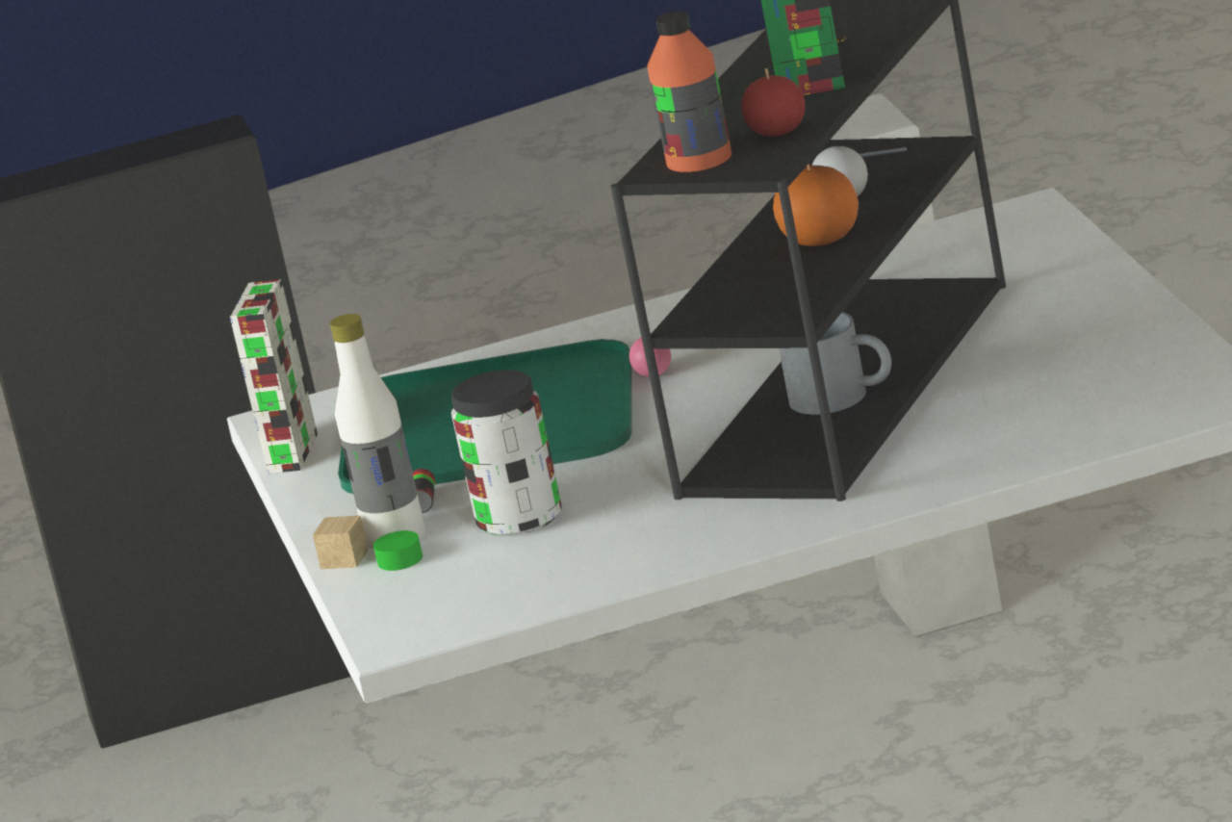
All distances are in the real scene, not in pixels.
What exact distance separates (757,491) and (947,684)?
1.579m

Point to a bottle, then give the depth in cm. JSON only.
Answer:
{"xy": [687, 97], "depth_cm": 425.2}

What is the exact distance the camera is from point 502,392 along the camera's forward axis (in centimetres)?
436.9

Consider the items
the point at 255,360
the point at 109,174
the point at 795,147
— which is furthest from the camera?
the point at 109,174

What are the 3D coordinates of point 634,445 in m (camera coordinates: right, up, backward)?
(0.019, -0.034, -4.551)

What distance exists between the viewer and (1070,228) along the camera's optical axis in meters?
4.848

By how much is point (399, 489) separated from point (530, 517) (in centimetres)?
13.0

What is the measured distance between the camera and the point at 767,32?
438.5 cm

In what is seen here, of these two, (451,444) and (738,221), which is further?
(738,221)

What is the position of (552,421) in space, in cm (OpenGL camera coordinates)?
(-6.4, -1.0, -463.5)

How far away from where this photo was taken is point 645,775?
19.150ft

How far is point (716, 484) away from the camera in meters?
4.402

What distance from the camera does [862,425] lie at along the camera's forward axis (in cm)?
446.2

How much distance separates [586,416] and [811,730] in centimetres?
132.6

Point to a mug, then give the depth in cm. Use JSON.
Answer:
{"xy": [834, 369], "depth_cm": 448.9}

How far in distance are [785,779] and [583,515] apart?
140.4cm

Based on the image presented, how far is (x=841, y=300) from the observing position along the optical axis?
434.7cm

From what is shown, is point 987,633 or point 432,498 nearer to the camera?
point 432,498

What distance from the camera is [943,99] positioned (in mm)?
7852
